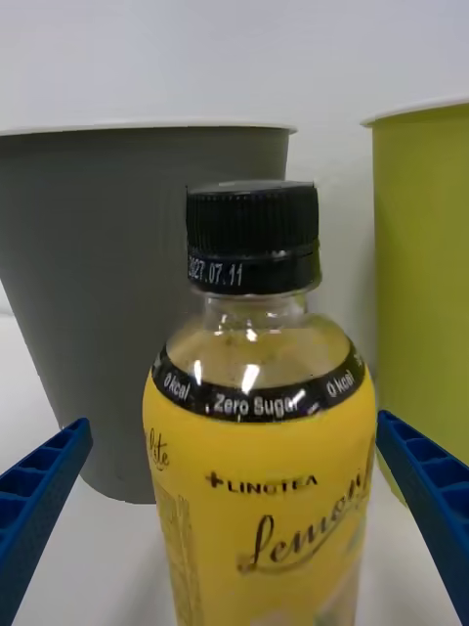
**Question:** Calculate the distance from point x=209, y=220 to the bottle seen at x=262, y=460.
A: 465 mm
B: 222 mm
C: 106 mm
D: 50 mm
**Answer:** D

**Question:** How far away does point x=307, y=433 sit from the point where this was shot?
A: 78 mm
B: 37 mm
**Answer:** A

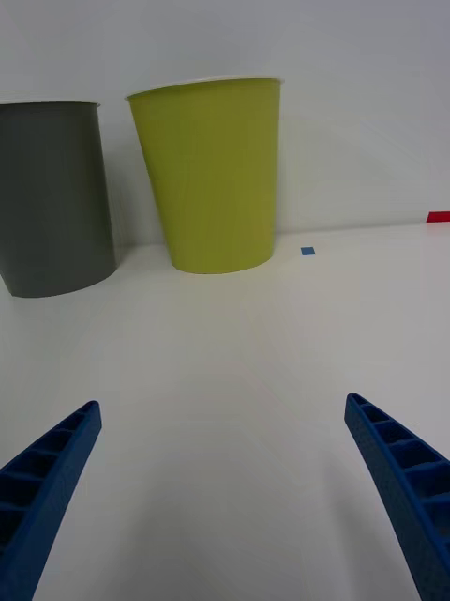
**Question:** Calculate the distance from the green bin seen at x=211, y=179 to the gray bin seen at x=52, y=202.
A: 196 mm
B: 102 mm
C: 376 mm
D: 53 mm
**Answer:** A

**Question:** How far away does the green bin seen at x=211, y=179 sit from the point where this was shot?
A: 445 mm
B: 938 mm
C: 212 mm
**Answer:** A

